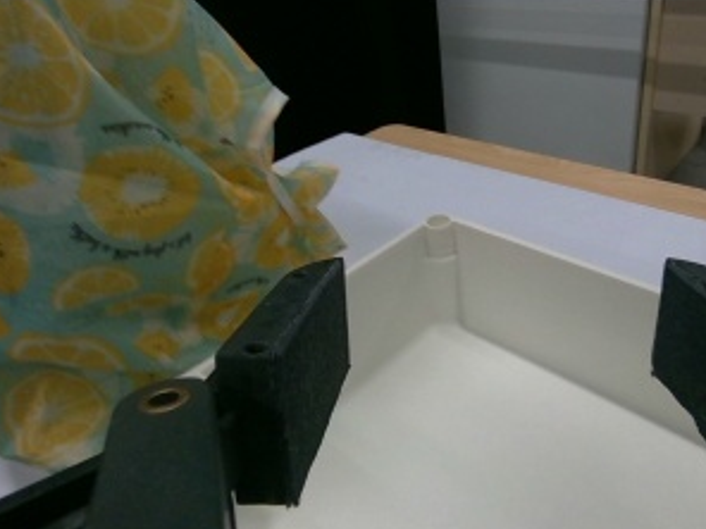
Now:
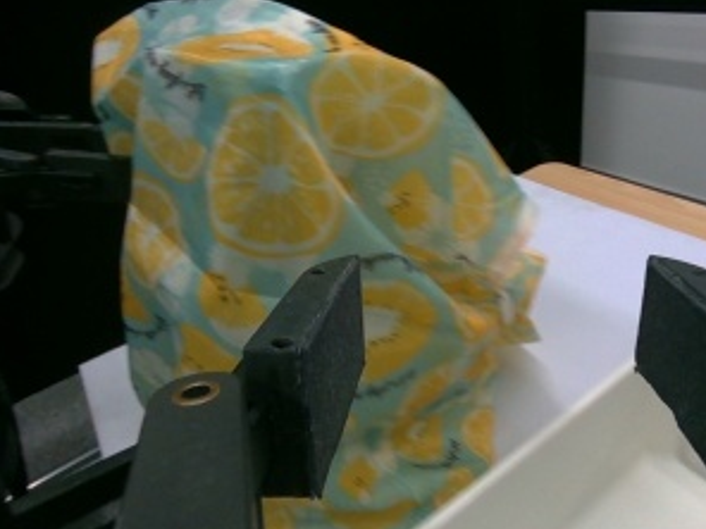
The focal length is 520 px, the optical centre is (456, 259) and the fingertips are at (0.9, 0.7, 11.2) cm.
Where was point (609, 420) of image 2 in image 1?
[385, 286]
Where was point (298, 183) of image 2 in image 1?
[46, 57]
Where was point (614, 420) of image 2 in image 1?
[390, 287]
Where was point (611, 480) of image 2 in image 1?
[402, 345]
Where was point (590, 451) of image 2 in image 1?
[371, 313]
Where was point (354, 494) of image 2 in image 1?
[154, 355]
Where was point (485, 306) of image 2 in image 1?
[255, 185]
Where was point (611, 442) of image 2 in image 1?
[393, 308]
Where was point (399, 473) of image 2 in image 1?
[203, 346]
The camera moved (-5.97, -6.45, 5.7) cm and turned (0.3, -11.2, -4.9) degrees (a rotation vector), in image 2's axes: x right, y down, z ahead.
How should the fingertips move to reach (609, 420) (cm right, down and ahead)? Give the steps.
In image 1: (385, 286)
Lens distortion: small
Without the rotation = (385, 286) rotated by (-0.3, 11.2, 4.9) degrees = (485, 287)
Disparity in y = 287 - 420 = -133 px
Pixels from centre = 287 - 259 = 28 px
Depth = (focal length × move down - pixels from centre × move ahead) / disparity = (520 × (-6.45) - 28 × 5.7) / (-133) = (-3354 - 159.6) / (-133) = -3513.6 / (-133) = 26.4 cm
Right of the camera = (x - centre x) × depth / focal length = (609 - 456) × 26.4 / 520 = 7.8 cm
Down from the camera = (y - centre y) × depth / focal length = (420 - 259) × 26.4 / 520 = 8.2 cm
From the fingertips = (right, down, depth) - fingertips = (7.8, 8.2, 26.4) - (0.9, 0.7, 11.2) = (6.9, 7.5, 15.2) cm
Is that point where the fingertips would close? no
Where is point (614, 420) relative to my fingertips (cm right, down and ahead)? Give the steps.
In image 1: (390, 287)
Lens distortion: small
Without the rotation = (390, 287) rotated by (-0.3, 11.2, 4.9) degrees = (490, 288)
Disparity in y = 288 - 420 = -132 px
Pixels from centre = 288 - 259 = 29 px
Depth = (focal length × move down - pixels from centre × move ahead) / disparity = (520 × (-6.45) - 29 × 5.7) / (-132) = (-3354 - 165.3) / (-132) = -3519.3 / (-132) = 26.7 cm
Right of the camera = (x - centre x) × depth / focal length = (614 - 456) × 26.7 / 520 = 8.1 cm
Down from the camera = (y - centre y) × depth / focal length = (420 - 259) × 26.7 / 520 = 8.3 cm
From the fingertips = (right, down, depth) - fingertips = (8.1, 8.3, 26.7) - (0.9, 0.7, 11.2) = (7.2, 7.6, 15.5) cm
Is that point where the fingertips would close? no
